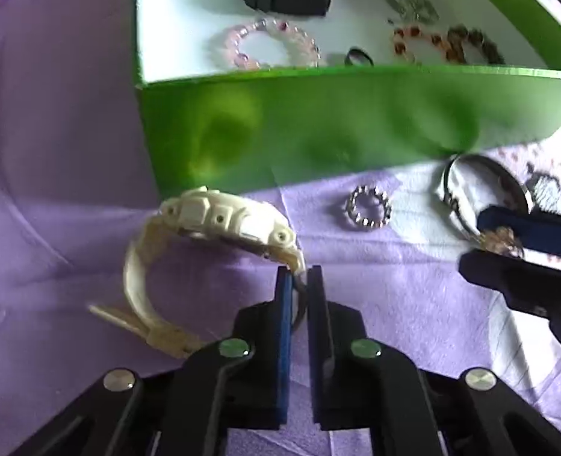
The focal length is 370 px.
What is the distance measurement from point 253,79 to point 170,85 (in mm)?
24

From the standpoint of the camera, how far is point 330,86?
110 millimetres

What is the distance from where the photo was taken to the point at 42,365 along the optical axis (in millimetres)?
118

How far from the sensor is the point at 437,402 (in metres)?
0.07

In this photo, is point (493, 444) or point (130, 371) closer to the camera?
point (493, 444)

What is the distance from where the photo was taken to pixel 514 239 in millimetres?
138

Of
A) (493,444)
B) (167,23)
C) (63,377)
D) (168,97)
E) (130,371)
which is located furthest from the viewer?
(167,23)

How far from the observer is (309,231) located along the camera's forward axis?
16.3cm

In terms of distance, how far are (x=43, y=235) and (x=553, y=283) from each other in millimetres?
203

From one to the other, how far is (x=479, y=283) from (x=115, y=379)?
5.16 inches

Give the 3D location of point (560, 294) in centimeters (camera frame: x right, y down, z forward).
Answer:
(9.7, 2.7, 10.2)

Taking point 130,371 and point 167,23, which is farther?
point 167,23

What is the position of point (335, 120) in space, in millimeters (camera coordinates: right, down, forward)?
(20, -39, 129)

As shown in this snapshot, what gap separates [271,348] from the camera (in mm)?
86

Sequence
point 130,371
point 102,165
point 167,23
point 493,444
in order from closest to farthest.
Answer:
1. point 493,444
2. point 130,371
3. point 102,165
4. point 167,23

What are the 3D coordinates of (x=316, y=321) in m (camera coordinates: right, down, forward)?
(0.009, 0.025, 0.097)

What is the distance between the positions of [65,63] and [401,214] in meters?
0.21

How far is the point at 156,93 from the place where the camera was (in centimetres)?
9.2

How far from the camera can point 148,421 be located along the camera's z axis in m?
0.07

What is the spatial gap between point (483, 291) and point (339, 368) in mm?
122

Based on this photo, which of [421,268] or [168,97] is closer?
[168,97]

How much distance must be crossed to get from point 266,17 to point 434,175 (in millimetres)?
151

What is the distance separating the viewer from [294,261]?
12.8 cm
